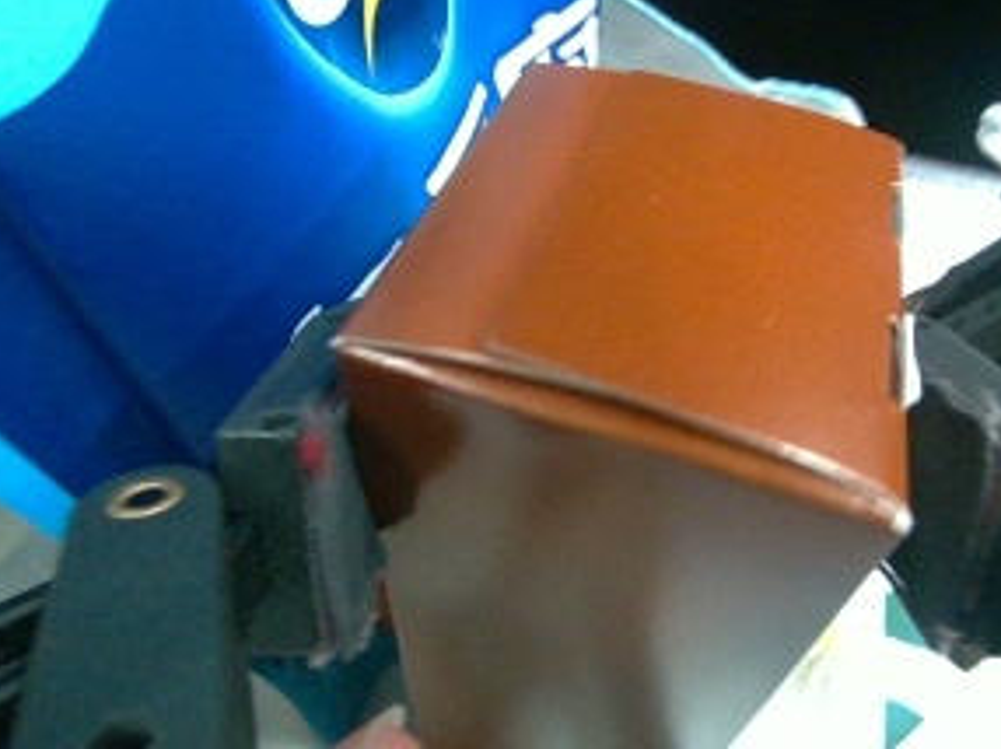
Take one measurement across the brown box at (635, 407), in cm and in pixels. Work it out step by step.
Actual span ≈ 5.3 cm
Endpoints: (351, 407), (901, 407)
Span in the image = 901 − 351 = 550 px
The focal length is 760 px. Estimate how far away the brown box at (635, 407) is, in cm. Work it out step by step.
Distance = focal length × actual span / span in the image = 760 × 5.3 / 550 = 7.3 cm
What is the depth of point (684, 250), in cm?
8.0
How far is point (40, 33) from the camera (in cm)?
6.6
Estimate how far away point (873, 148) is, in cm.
9.5
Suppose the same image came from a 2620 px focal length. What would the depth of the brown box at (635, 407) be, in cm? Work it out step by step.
Distance = focal length × actual span / span in the image = 2620 × 5.3 / 550 = 25.2 cm
